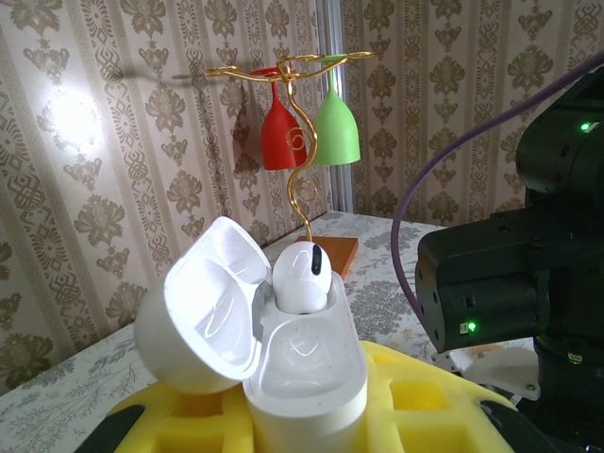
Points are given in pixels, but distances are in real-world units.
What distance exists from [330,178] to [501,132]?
396mm

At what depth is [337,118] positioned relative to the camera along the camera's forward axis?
0.594 metres

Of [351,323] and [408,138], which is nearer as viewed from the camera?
[351,323]

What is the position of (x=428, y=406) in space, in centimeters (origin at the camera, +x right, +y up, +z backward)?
(2.3, -3.3, -6.7)

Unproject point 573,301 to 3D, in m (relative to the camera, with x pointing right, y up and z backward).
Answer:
(0.154, -0.043, -0.209)

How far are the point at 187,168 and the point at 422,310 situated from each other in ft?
1.571

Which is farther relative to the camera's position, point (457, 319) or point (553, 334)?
point (553, 334)

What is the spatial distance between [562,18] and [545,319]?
1.996ft

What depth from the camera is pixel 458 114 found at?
72.4 centimetres

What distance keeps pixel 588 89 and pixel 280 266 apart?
8.45 inches

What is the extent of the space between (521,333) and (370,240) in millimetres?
537

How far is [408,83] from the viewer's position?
0.764 metres

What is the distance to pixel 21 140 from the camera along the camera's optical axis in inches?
16.99

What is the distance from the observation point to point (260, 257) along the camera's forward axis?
0.101 metres

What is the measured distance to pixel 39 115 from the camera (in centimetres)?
44.1

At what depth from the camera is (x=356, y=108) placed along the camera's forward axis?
0.857 metres

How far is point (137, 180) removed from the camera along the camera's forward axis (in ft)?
1.793

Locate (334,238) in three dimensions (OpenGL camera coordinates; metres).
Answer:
(0.057, -0.022, -0.723)

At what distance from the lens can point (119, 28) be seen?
0.498m

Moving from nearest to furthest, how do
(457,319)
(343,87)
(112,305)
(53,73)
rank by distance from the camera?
(457,319) < (53,73) < (112,305) < (343,87)

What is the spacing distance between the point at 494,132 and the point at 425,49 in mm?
213

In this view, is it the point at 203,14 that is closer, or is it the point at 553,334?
the point at 553,334

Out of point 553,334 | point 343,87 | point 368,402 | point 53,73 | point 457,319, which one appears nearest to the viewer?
point 368,402
